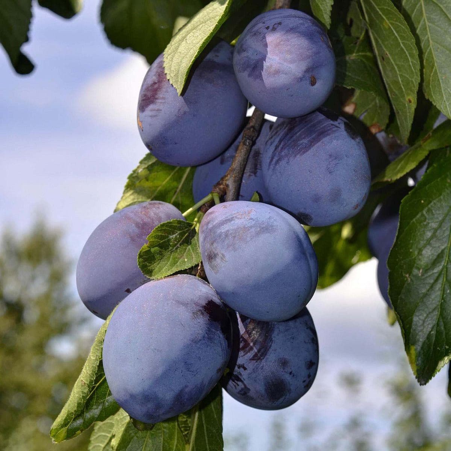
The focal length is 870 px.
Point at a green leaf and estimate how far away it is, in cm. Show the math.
Position in the image: (86, 396)
Edge pixels: (66, 439), (110, 315)
Size in the image = sqrt((110 - 66)^2 + (439 - 315)^2) = 132 px
Actual size: about 4.1 cm
Distance = focal length * actual size / size in the image = 870 * 4.1 / 132 = 27.0 cm
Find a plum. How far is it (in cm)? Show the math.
Position in the image: (166, 347)
Edge pixels: (132, 416), (201, 279)
Size in the image = sqrt((201 - 132)^2 + (416 - 279)^2) = 153 px
Actual size: about 4.4 cm
Distance = focal length * actual size / size in the image = 870 * 4.4 / 153 = 25.0 cm
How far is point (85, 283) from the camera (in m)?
0.283
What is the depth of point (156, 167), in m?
0.323
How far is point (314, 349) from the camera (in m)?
0.285
